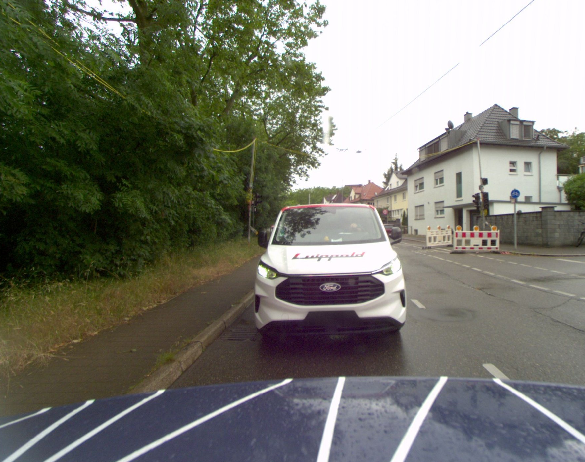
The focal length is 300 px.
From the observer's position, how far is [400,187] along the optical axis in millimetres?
49292

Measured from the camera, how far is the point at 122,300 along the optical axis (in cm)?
587

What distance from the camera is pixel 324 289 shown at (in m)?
3.35

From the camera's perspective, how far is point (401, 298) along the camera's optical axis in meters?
3.52

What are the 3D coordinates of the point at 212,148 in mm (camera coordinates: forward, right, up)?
(6451, -1545, 1679)

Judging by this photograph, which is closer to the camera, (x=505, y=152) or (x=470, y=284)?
(x=470, y=284)

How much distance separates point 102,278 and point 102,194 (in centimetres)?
194

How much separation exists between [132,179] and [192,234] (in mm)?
6572

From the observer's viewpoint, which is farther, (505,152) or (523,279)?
(505,152)

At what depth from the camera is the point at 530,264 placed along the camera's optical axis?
31.8 feet

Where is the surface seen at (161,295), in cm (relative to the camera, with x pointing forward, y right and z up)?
(658, -251, -127)

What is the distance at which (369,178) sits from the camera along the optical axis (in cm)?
7518

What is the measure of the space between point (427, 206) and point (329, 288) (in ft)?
96.4

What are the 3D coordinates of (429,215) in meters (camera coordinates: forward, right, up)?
(28.85, 14.17, 1.57)

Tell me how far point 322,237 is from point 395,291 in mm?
2335

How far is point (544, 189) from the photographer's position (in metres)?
21.7

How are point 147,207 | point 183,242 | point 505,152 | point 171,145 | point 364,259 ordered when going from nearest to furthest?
point 364,259 < point 171,145 < point 147,207 < point 183,242 < point 505,152

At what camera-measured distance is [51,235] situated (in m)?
6.32

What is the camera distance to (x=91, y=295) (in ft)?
22.4

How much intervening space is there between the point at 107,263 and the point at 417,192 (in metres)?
30.7

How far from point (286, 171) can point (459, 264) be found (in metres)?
22.4

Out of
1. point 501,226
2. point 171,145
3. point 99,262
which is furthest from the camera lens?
point 501,226

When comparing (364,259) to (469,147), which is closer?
(364,259)
